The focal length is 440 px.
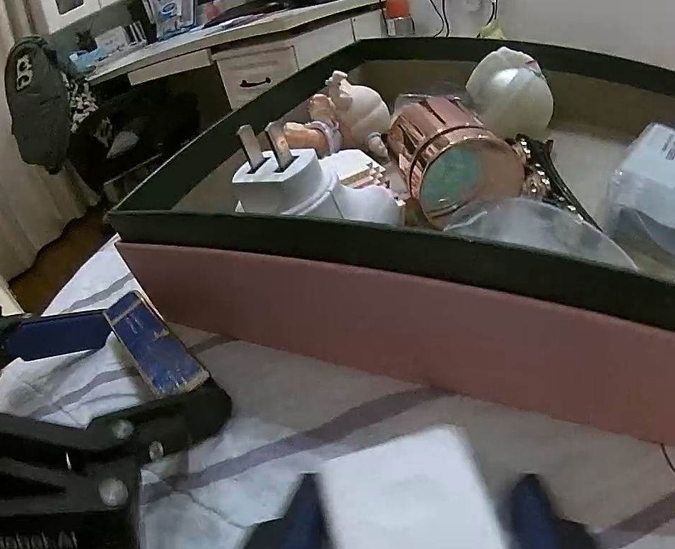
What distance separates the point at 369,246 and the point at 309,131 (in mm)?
140

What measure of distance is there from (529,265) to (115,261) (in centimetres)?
23.0

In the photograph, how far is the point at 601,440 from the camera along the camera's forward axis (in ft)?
0.346

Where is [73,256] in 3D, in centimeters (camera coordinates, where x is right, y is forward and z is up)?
(-132.3, 193.4, 16.5)

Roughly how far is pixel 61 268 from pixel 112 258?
2.066 meters

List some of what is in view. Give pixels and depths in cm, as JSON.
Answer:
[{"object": "white charger", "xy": [419, 536], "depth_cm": 8.4}, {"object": "rose-gold tin", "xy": [454, 171], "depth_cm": 16.2}]

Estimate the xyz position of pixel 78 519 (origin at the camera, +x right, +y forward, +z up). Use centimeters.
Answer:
(-6.2, 7.6, -4.9)

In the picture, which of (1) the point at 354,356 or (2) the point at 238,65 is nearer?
(1) the point at 354,356

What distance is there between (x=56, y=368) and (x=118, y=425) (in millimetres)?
111

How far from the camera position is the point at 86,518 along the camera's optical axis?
7.7cm

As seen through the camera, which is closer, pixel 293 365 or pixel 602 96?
pixel 293 365

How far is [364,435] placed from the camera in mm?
125

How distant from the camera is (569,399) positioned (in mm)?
106

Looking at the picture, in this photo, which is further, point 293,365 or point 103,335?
point 103,335

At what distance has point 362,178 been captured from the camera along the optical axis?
18.7cm

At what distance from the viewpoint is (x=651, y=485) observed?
0.090 metres

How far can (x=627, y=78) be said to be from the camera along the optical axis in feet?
0.726

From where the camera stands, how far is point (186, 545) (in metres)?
0.109
